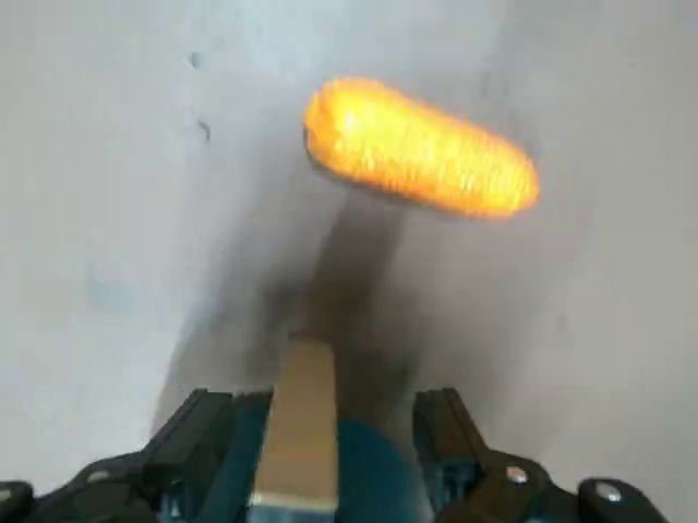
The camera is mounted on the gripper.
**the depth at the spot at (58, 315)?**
26.0 centimeters

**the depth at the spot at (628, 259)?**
28.3 centimeters

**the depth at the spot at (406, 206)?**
25.6 centimeters

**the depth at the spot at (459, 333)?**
29.1 centimeters

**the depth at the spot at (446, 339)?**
29.2 centimeters

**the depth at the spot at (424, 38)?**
22.3 centimeters

